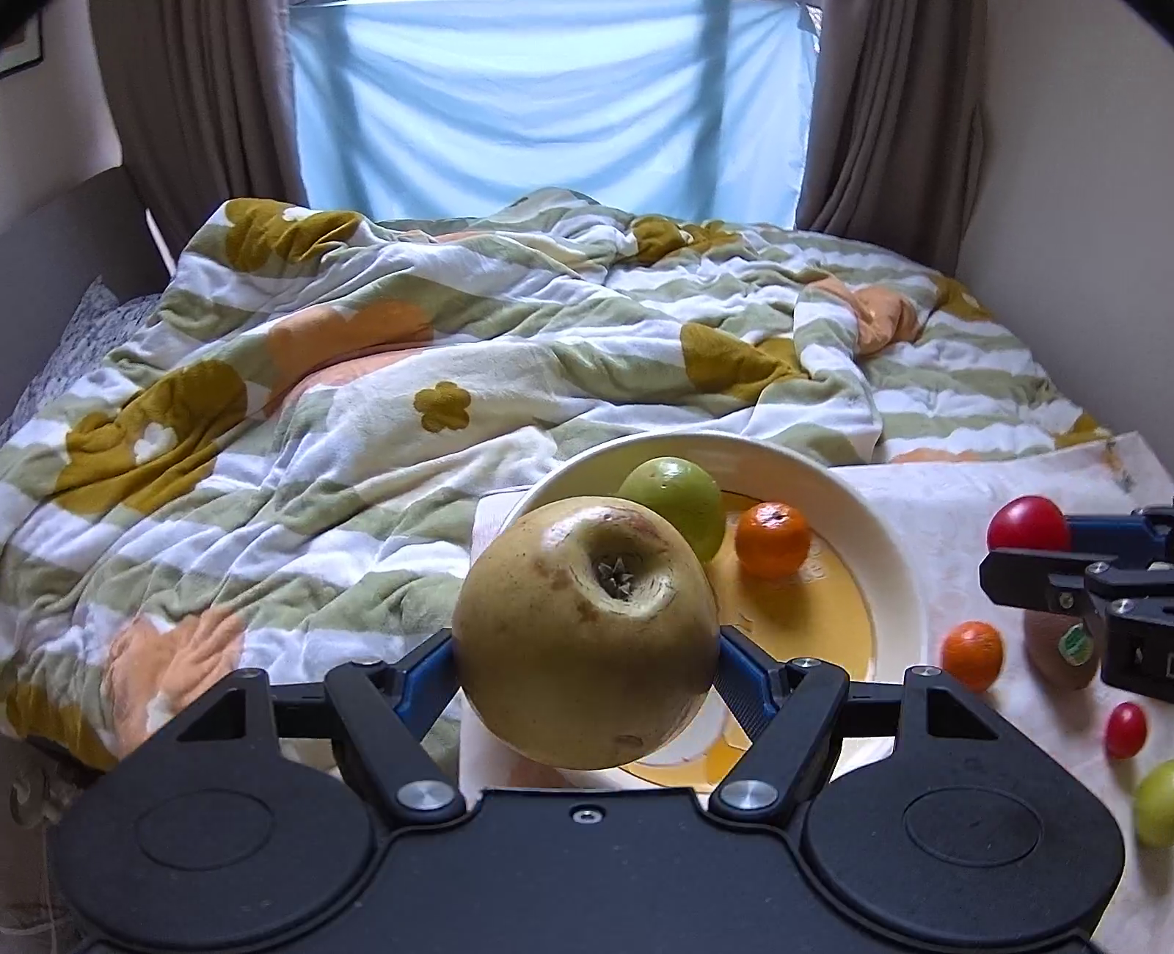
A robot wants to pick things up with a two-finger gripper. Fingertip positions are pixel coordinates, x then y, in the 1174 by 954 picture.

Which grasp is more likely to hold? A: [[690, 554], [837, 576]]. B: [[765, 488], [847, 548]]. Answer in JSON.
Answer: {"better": "A", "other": "misses"}

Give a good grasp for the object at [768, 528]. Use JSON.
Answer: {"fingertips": [[736, 511], [784, 609]]}

